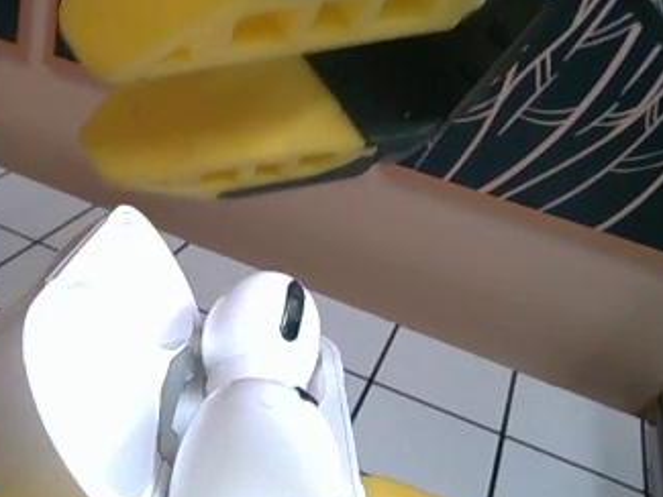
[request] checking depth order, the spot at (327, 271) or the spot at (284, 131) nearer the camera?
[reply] The spot at (284, 131)
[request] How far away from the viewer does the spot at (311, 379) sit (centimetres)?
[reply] 9.0 centimetres
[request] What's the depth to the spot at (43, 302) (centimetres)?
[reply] 6.7 centimetres
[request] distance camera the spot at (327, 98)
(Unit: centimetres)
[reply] 18.9 centimetres
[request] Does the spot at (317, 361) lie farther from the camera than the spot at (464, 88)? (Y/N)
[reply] N
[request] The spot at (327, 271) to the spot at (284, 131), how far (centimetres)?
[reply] 58.9 centimetres
